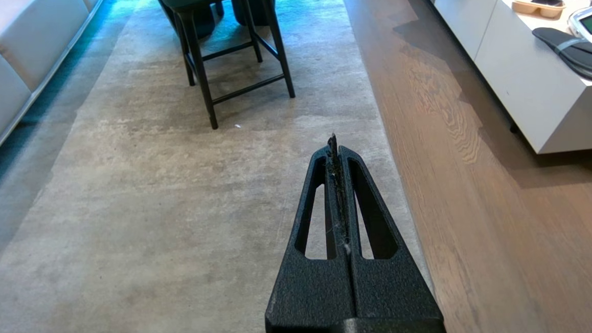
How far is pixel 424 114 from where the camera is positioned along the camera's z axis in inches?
57.77

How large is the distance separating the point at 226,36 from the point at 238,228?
4.417 ft

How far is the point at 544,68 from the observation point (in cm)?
106.4

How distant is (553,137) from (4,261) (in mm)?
1956

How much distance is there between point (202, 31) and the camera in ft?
6.490

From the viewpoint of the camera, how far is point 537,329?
886 mm

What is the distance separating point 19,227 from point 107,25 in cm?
153.6

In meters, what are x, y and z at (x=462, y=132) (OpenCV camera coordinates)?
(0.711, -0.147, 1.383)

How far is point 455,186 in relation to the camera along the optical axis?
3.967 feet

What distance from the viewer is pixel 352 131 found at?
1.431 metres

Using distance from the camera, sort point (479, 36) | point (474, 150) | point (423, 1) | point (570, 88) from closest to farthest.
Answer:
point (570, 88), point (474, 150), point (479, 36), point (423, 1)

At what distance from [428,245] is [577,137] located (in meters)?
0.632

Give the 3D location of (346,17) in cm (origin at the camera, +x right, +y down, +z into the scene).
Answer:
(31.6, -93.6, 206.3)

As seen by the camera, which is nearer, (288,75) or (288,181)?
(288,181)

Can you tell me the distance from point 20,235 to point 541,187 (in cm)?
194.8

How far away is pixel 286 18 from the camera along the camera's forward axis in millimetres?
2090

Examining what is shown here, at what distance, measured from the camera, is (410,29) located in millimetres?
1919

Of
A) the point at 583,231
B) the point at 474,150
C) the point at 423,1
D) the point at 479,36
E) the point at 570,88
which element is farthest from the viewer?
the point at 423,1

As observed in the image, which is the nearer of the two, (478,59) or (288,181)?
(288,181)

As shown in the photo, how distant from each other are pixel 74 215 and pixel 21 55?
86.2 cm

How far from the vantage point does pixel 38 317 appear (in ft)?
3.406

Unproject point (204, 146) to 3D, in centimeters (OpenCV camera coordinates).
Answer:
(-40.1, -8.9, 144.9)

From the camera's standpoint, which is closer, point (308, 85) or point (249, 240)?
point (249, 240)
